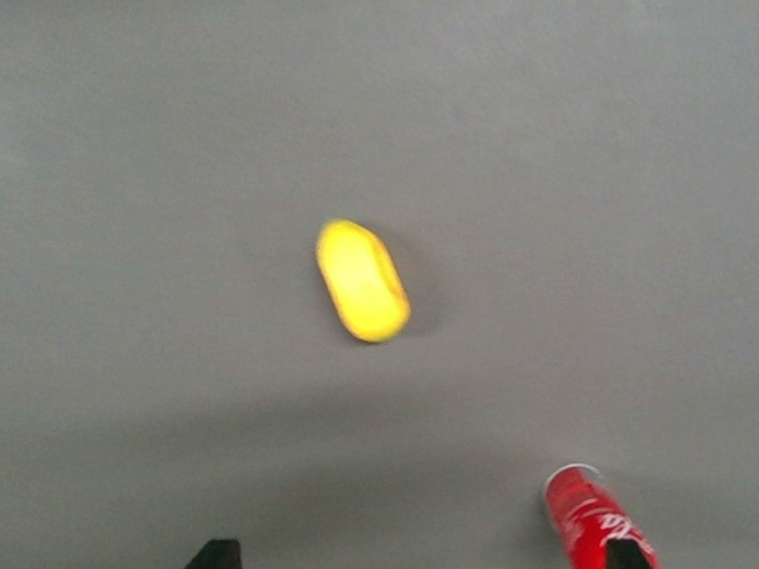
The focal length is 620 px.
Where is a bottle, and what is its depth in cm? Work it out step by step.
Location: (590, 534)
Endpoints: (565, 550), (626, 512)
Apparent size = √((626 − 565)² + (550 − 512)²) = 72 px
Real size ≈ 4.8 cm
Distance from the camera = focal length × real size / apparent size = 620 × 4.8 / 72 = 41.3 cm
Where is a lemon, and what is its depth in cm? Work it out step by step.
Location: (361, 282)
Endpoints: (336, 220), (388, 340)
Apparent size = √((388 − 336)² + (340 − 220)²) = 131 px
Real size ≈ 8.4 cm
Distance from the camera = focal length × real size / apparent size = 620 × 8.4 / 131 = 39.8 cm
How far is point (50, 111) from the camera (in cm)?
39.6
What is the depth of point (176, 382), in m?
0.444
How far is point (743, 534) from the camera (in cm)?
52.0
